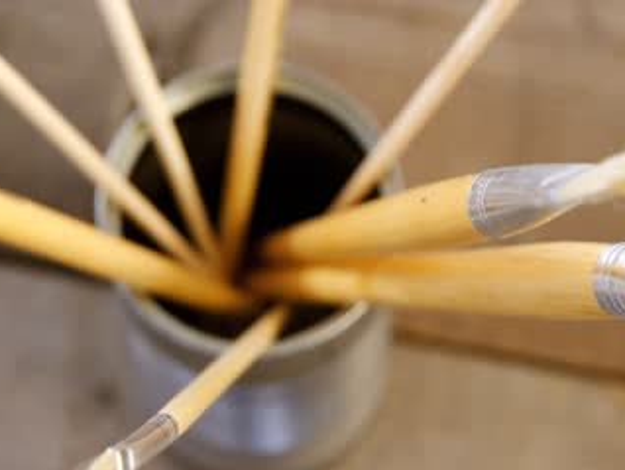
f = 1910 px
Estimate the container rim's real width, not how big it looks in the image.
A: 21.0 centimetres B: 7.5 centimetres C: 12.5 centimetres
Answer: B
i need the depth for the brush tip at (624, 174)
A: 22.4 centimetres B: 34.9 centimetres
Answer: B
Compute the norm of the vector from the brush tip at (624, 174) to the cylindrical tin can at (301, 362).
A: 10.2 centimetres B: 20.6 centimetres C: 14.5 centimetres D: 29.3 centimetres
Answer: C
